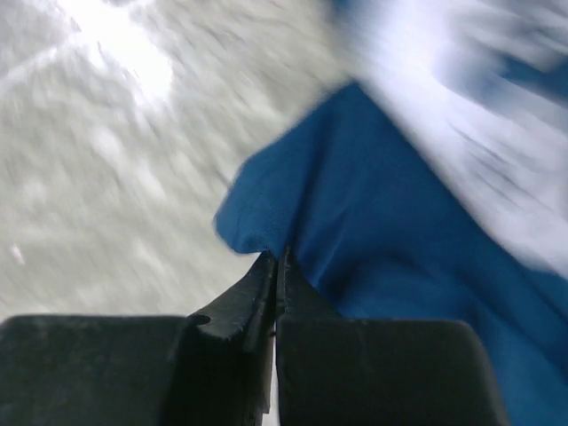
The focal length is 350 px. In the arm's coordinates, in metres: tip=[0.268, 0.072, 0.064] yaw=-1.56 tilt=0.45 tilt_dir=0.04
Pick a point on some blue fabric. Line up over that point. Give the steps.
Blue fabric: at (379, 235)
Spot straight below the gripper: (280, 233)
Gap right in the image: about 0.052 m
Gap up in the image: about -0.012 m
Image right, in the arm's axes = (cos(yaw), sin(yaw)) = (cos(-1.56), sin(-1.56)) = (0.011, -1.000)
Image up, in the arm's axes = (-sin(yaw), cos(yaw)) = (1.000, 0.011)
Move = gap right * image right + gap up * image up = 0.052 * (0.011, -1.000) + (-0.012) * (1.000, 0.011) = (-0.011, -0.052) m
Target = tip + move = (0.268, 0.072) + (-0.011, -0.052) = (0.257, 0.020) m
Distance to move = sqrt((-0.011)^2 + (-0.052)^2) = 0.053 m
Lined up before moving (within 0.02 m)? 0.053 >= 0.02, so no
